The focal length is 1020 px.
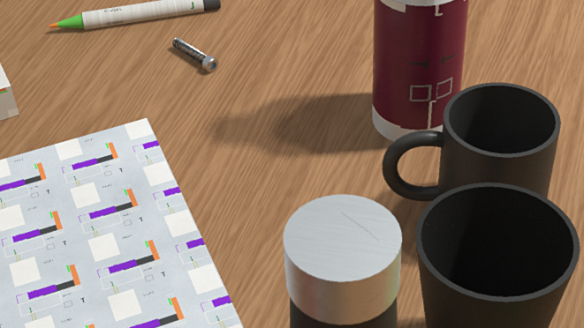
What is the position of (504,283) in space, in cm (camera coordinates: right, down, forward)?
(12.2, 6.9, 58.9)

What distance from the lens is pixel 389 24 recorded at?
66.5 cm

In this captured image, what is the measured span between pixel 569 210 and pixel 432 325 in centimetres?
17.2

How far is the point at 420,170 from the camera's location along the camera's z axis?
2.319 feet

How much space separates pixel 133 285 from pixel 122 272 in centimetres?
1.4

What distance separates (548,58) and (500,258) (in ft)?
0.861

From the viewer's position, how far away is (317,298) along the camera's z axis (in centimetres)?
25.4

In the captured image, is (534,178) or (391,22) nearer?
(534,178)

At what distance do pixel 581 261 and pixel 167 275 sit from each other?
0.258m

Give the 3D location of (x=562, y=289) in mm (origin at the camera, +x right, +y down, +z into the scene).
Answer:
(135, 63, 510)

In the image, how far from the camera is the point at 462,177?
619mm

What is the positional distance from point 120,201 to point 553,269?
28.1 cm

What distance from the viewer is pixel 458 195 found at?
55.3 centimetres

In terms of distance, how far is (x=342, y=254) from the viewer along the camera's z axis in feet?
0.830

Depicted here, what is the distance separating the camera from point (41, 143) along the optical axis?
29.34 inches

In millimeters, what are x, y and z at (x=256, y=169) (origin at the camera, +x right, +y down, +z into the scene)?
(-25, 4, 714)

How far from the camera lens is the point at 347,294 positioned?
0.250 m

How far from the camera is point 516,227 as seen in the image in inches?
22.19

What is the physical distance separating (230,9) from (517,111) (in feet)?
0.991
